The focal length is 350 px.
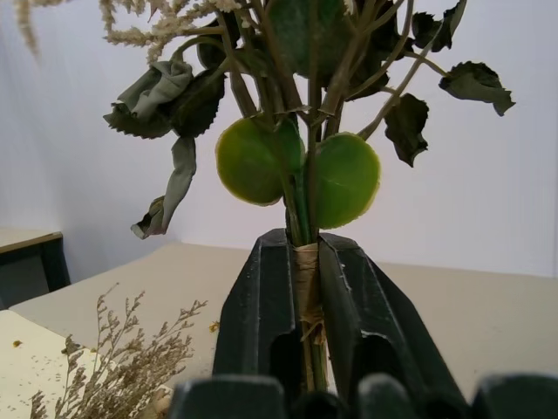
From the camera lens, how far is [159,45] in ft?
0.315

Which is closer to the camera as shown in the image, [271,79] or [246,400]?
[246,400]

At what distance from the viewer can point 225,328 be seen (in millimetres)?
63

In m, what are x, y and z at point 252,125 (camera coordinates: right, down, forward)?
(-0.006, -0.023, 0.094)

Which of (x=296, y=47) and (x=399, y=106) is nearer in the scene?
(x=296, y=47)

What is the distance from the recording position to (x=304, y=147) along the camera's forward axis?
0.100 meters

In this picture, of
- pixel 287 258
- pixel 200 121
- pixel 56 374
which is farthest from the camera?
pixel 56 374

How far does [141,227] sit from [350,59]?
8.4 centimetres

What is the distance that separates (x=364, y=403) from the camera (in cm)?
4.9

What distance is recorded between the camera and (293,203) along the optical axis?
9.6 cm

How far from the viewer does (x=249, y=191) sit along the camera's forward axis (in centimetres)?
9.8

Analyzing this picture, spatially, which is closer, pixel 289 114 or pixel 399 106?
pixel 289 114

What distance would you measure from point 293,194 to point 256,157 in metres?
0.014

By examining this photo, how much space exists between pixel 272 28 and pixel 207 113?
0.032 m

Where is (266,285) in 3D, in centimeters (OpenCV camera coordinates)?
(-0.2, 1.5, 6.9)

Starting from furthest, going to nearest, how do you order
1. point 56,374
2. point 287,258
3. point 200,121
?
point 56,374 > point 200,121 > point 287,258

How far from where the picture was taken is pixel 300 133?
0.096 meters

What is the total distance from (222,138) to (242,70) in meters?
0.019

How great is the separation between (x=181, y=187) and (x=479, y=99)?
0.109 metres

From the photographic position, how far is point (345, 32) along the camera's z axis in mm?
89

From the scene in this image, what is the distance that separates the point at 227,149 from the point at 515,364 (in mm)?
365

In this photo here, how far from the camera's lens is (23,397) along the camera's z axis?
0.361 m

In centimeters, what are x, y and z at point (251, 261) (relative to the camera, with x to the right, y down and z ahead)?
(-0.6, 1.3, 8.5)
